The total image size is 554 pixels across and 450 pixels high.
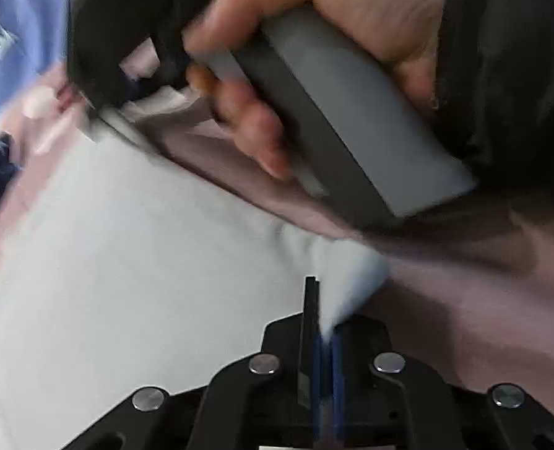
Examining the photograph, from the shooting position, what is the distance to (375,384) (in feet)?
0.260

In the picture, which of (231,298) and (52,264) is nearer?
(231,298)

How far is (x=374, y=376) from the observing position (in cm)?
8.0

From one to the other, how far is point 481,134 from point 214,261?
0.114 metres

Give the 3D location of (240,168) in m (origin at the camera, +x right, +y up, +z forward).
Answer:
(-0.018, 0.027, 0.182)

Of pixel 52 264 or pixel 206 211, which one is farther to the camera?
pixel 52 264

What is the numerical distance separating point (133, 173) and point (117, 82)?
5.5 centimetres

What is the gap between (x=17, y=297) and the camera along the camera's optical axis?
0.747 feet

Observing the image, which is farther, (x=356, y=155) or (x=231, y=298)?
(x=231, y=298)

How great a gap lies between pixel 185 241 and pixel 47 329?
114 mm

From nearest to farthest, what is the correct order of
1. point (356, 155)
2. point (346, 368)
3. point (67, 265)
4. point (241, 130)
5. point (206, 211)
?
point (346, 368), point (356, 155), point (241, 130), point (206, 211), point (67, 265)

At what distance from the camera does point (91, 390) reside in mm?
160

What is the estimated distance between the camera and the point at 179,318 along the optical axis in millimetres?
154

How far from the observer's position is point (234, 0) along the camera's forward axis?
11.1 cm

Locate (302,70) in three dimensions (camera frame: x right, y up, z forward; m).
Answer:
(0.007, 0.050, 0.117)

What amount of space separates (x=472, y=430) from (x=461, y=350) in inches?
1.91

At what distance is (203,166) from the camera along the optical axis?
0.633 ft

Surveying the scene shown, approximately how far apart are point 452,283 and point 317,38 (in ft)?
0.311

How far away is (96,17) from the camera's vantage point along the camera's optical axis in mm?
124

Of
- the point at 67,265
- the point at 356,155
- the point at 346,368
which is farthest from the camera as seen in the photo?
the point at 67,265

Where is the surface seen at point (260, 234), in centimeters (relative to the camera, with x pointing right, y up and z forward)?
(-0.7, -0.4, 15.8)

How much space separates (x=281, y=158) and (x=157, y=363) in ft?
0.326

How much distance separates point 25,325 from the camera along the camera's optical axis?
8.15 inches
